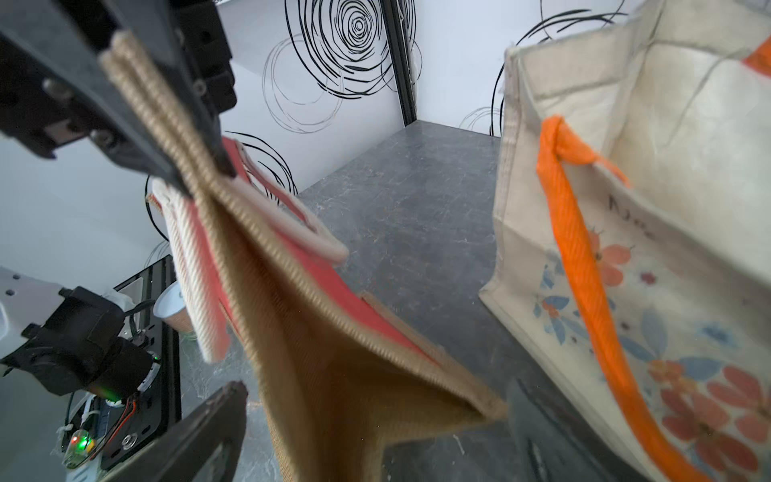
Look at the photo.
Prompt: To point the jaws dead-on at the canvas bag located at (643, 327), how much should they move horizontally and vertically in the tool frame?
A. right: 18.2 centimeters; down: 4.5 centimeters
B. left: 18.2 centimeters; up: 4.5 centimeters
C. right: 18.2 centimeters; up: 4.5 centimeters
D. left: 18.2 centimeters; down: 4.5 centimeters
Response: A.

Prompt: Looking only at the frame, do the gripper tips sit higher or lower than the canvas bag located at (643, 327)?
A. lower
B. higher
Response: A.

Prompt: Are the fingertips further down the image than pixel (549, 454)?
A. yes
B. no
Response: B.

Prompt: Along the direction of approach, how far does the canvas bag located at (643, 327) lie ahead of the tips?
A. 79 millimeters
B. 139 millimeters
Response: A.

